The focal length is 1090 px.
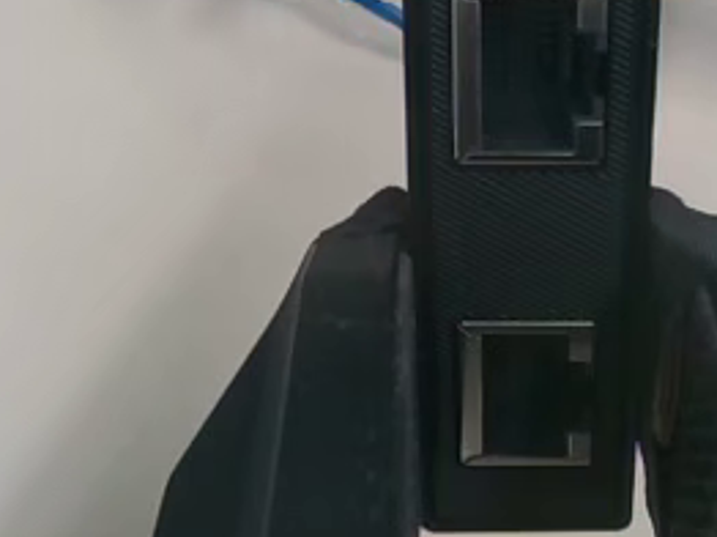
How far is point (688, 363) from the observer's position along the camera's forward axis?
0.074m

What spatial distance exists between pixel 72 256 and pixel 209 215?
35 millimetres

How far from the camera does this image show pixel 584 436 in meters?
0.089

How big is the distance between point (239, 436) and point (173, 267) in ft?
0.628

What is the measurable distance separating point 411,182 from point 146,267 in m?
0.179

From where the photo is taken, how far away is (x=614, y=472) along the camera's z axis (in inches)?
3.54

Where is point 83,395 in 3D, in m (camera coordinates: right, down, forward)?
(-0.057, 0.026, 0.234)

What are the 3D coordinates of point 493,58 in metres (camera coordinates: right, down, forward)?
(0.010, -0.016, 0.081)

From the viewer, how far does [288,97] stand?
30.3cm

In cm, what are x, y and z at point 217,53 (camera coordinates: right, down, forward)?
(-4.0, -6.2, 30.7)

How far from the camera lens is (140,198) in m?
0.268

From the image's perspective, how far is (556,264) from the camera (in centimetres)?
8.4

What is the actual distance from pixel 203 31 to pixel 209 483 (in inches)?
10.21

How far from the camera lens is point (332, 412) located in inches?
2.67

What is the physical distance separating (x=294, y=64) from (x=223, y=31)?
2.3cm

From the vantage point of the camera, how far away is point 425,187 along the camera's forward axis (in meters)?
0.084

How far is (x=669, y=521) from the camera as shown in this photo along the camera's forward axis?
0.256ft
